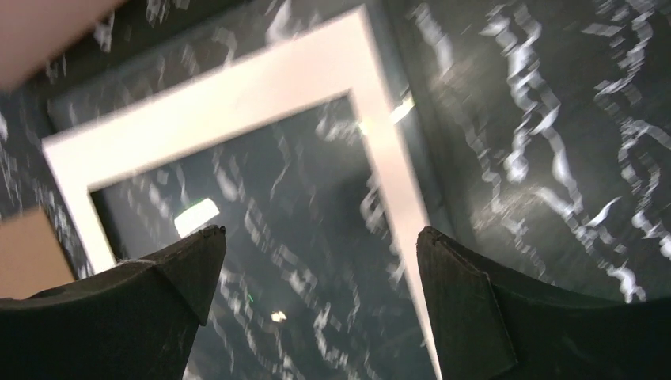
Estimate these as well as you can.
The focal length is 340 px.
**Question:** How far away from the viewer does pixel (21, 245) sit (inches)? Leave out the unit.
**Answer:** 14.0

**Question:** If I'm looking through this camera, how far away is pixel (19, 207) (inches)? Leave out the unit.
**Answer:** 13.8

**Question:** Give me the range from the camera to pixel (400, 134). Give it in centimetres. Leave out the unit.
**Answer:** 25.3

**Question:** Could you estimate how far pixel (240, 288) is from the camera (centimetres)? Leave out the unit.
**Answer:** 30.7

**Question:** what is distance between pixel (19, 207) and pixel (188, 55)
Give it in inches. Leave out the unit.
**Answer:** 9.9

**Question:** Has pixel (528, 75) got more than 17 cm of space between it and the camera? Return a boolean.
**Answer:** True

